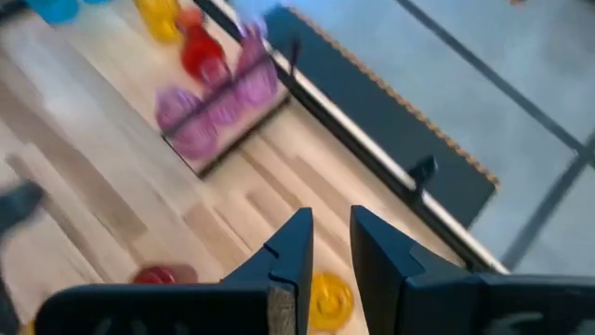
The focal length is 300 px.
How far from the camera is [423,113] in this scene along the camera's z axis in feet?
5.103

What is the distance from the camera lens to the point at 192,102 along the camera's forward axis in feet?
1.178

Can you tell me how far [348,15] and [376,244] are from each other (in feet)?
6.076

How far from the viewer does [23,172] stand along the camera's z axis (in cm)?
45.2

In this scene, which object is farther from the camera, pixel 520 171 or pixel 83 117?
pixel 520 171

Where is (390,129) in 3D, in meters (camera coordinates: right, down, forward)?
(0.427, -0.186, 1.488)

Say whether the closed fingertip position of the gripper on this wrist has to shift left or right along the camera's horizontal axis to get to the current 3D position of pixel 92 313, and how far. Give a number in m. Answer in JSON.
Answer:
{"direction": "left", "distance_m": 0.036}

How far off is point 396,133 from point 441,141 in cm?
23.1

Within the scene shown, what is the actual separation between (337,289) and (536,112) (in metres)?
1.822

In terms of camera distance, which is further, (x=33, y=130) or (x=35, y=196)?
(x=33, y=130)

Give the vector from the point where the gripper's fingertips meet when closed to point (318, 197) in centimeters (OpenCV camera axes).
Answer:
(1.3, 3.1, 38.5)

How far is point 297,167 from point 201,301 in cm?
47.0

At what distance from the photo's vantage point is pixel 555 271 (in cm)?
139.2

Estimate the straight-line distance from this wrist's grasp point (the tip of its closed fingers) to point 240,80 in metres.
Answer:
0.274

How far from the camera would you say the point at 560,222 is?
146.4 centimetres

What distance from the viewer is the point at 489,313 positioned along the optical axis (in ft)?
0.124

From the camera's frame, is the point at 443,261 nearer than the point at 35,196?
Yes

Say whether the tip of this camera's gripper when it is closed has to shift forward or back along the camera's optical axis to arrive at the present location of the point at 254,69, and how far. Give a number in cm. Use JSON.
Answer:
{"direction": "forward", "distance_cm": 23.9}

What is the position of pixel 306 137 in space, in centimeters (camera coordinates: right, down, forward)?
(0.4, -5.2, 52.2)

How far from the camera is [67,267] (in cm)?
42.3

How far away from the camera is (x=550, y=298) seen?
3.5 cm

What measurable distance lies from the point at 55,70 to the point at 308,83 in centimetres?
43.0

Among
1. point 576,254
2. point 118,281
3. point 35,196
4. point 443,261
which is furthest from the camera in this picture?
point 576,254

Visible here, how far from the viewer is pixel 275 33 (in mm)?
1572

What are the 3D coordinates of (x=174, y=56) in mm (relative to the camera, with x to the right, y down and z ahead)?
(-212, -182, 490)

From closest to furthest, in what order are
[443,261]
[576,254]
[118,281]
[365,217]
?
[443,261] → [365,217] → [118,281] → [576,254]

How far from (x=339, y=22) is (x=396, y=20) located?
1.101 feet
